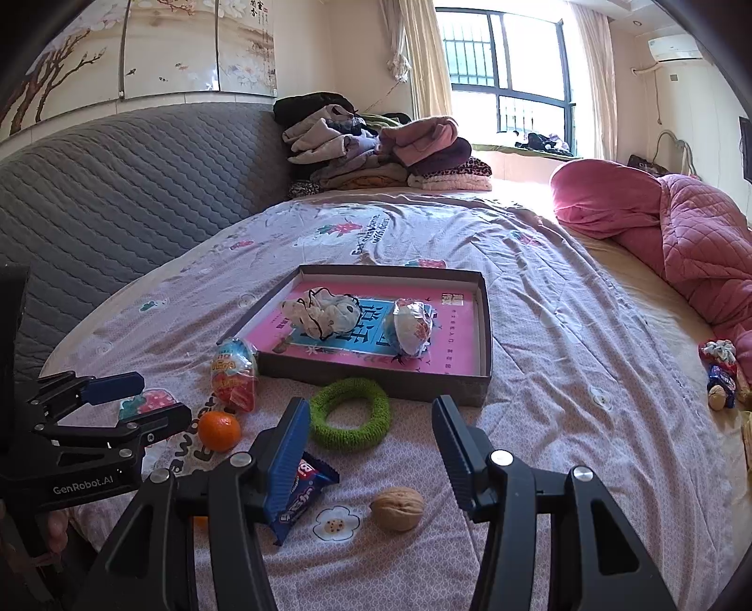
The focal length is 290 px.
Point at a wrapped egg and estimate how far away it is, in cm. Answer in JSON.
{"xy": [412, 327], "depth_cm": 28.4}
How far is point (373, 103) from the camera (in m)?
2.124
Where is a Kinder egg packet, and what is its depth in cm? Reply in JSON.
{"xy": [234, 369], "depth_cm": 25.0}
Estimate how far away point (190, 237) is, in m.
0.806
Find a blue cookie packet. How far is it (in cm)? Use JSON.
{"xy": [301, 494], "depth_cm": 16.8}
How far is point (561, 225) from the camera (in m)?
0.683
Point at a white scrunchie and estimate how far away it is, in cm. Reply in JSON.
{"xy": [325, 313], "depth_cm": 31.7}
